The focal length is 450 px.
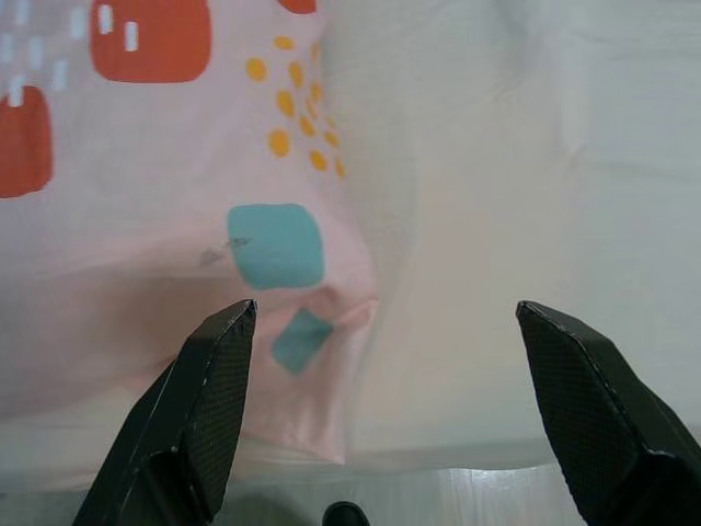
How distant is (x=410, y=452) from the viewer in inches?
11.71

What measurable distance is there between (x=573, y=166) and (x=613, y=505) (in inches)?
13.25

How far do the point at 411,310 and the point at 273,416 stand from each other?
0.118 metres

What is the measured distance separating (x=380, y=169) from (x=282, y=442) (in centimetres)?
21.6

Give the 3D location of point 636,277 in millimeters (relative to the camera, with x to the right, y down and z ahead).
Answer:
(207, 15, 323)

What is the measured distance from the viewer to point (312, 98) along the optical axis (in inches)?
13.01

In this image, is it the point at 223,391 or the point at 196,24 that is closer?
the point at 223,391

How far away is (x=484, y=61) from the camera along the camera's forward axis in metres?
0.403

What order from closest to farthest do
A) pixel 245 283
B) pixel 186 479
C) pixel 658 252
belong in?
pixel 186 479 → pixel 245 283 → pixel 658 252

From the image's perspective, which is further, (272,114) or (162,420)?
(272,114)

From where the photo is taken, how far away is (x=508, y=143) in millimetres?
370

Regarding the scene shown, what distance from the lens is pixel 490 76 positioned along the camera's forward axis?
39.7 cm

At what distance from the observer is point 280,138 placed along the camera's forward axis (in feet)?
0.833

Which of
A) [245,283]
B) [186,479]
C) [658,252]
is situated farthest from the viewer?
[658,252]

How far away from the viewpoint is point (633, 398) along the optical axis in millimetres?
74

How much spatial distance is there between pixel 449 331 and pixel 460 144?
0.520ft

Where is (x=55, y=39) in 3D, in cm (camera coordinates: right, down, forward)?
(-16.3, -11.9, 24.3)

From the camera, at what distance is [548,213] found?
0.345 meters

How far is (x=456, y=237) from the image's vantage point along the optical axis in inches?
13.30

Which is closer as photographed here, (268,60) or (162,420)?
(162,420)

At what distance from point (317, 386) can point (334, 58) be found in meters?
0.289

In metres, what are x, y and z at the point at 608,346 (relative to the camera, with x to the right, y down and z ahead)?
(0.049, 0.017, 0.085)
